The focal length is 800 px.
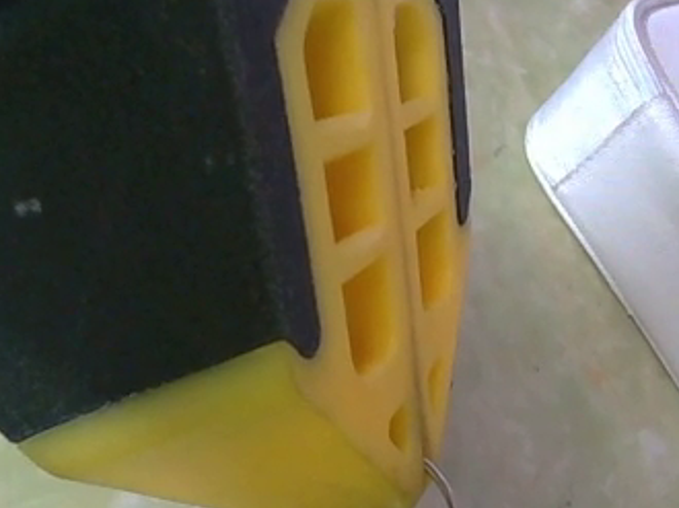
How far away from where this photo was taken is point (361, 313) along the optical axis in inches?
3.22

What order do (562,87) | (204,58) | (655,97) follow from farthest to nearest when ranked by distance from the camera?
(562,87) → (655,97) → (204,58)

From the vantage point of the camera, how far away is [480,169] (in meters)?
0.42

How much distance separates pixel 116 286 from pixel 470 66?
411mm

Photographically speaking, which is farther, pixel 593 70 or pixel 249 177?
pixel 593 70

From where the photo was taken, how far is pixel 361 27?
0.08 m

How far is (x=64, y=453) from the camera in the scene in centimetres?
7.9

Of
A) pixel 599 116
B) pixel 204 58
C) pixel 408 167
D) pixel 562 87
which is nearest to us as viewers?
pixel 204 58

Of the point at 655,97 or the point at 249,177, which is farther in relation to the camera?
the point at 655,97

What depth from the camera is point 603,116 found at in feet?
1.25

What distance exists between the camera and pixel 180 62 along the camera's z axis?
0.06 m

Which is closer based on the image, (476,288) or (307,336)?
(307,336)

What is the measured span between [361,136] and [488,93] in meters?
0.39

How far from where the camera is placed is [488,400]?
1.153 ft

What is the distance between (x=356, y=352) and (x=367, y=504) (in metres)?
0.02

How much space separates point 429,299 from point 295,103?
0.04 m

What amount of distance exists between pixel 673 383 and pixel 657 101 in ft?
0.47

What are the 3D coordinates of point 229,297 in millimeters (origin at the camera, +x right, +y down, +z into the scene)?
(-8, 3, 64)

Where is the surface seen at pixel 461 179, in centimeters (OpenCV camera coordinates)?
(1.6, -1.0, 10.3)

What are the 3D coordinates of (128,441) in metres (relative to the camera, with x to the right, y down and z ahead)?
(-0.019, 0.017, 0.075)

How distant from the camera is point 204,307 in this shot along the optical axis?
0.07m

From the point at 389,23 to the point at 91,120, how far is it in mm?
33

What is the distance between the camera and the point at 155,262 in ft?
0.22
